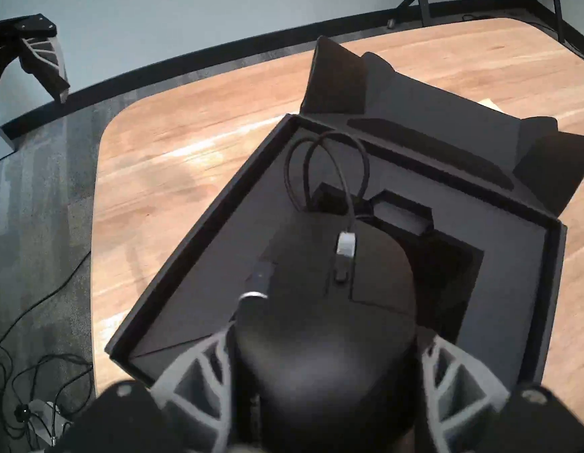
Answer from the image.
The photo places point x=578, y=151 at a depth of 210 mm.
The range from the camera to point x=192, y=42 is 1676 mm.
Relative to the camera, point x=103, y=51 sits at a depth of 1530 mm.
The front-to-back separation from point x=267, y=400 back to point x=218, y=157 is 367 mm.
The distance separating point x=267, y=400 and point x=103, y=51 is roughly 1940 mm.
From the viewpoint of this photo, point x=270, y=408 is 84 mm away.
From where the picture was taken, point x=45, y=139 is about 1637 mm away.
